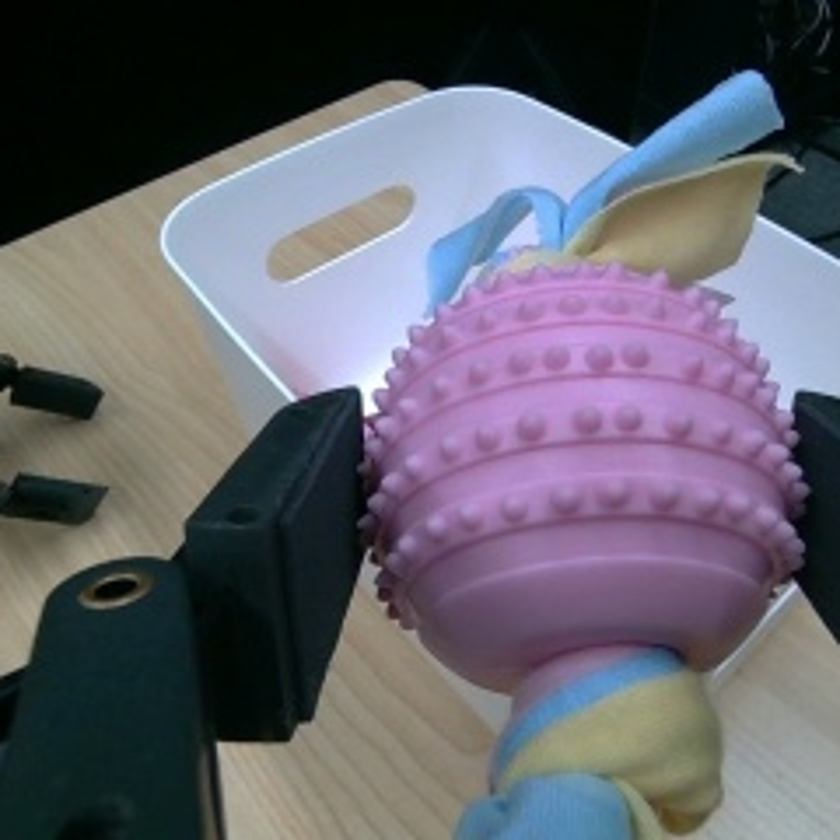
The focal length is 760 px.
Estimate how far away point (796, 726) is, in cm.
31.4
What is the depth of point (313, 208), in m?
0.34
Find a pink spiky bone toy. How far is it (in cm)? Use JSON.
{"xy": [589, 488], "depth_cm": 7.6}
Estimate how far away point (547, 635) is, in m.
0.08
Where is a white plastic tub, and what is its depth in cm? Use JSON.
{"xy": [306, 334], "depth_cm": 38.0}
